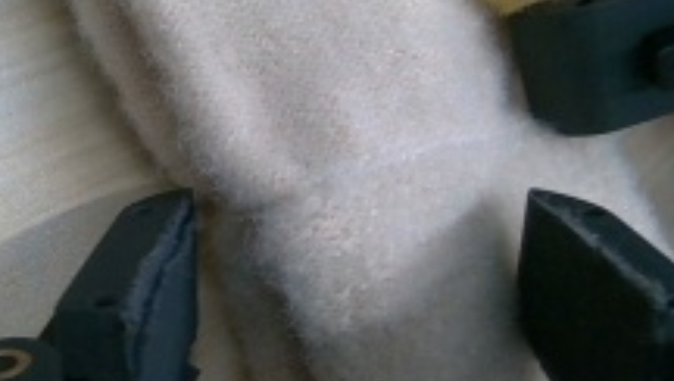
The range from the camera to pixel (216,60) is 101 mm.
distance from the cuff at pixel (372,295) to pixel (126,285) is roughly 45 mm
The depth of the cuff at pixel (372,295) is 104 mm.
